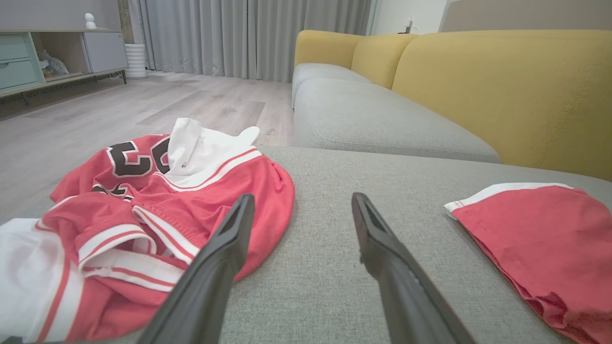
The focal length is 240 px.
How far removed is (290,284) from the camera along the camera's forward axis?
0.623ft

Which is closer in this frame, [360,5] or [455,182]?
[455,182]

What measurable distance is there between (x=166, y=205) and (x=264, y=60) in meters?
3.632

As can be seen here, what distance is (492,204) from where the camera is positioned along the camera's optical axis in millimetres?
257

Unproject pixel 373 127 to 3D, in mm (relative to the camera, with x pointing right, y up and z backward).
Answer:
(190, 125, -693)

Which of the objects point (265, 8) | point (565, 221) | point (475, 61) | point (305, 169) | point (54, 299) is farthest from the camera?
point (265, 8)

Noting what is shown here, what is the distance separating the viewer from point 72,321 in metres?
0.128

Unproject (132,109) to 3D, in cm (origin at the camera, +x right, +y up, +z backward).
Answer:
(-128.5, 46.1, -177.7)

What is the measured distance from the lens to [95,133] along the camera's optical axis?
4.409ft

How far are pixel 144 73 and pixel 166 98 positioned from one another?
3.527 feet

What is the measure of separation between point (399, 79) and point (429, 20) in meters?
0.669

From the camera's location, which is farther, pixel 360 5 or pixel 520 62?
pixel 360 5

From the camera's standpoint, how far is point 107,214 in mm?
177

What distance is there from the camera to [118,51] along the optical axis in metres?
2.296

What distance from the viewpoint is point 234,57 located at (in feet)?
11.172

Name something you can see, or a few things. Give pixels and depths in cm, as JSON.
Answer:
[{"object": "low cabinet", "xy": [44, 53], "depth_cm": 177.7}, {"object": "yellow backrest", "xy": [507, 87], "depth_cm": 74.9}]

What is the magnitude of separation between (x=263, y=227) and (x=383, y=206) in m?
0.149

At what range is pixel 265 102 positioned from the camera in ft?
7.806
